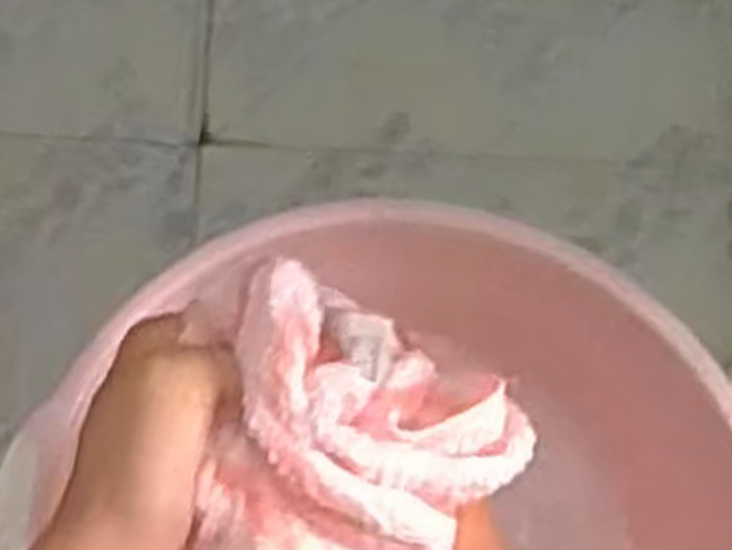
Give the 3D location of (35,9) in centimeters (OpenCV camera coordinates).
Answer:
(-19.2, -15.5, 80.5)

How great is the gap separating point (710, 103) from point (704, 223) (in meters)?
0.076

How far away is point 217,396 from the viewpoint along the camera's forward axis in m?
0.411

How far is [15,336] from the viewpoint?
72.5cm

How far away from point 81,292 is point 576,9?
13.10 inches

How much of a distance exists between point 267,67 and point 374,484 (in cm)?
44.0

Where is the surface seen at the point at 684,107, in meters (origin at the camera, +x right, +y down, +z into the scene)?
(0.178, -0.094, 0.824)

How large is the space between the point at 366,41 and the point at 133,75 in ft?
0.443

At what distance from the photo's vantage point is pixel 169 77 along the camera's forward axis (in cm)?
79.7

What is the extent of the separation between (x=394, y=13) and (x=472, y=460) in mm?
450

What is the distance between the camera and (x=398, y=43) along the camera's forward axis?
0.818 metres

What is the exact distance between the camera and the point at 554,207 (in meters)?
0.786

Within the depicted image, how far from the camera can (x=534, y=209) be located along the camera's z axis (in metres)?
0.786

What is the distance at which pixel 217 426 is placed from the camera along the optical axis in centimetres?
41.1

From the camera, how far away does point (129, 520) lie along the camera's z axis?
1.308 feet

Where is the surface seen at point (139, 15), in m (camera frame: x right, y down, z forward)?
(-0.131, -0.150, 0.809)

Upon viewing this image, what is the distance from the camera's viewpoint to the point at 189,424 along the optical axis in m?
0.406
